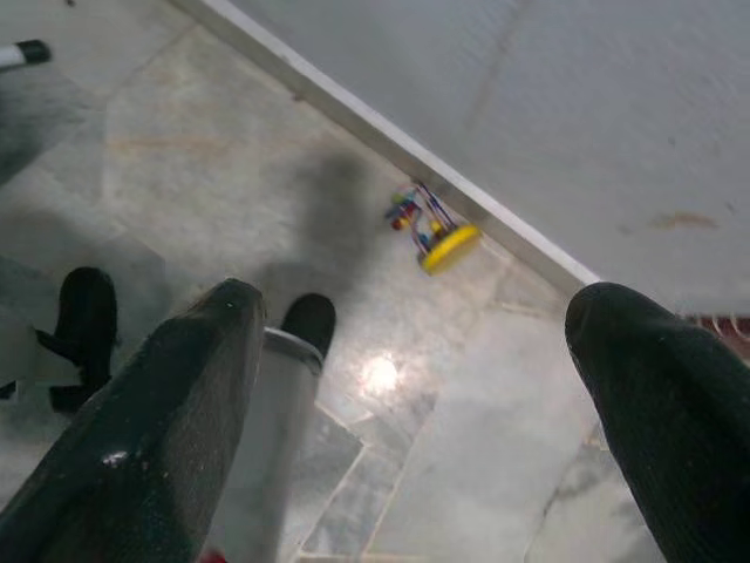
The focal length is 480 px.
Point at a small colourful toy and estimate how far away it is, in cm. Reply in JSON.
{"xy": [449, 241], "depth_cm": 57.3}
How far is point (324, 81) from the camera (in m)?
0.575
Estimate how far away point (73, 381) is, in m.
0.583
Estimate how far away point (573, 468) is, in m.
0.657
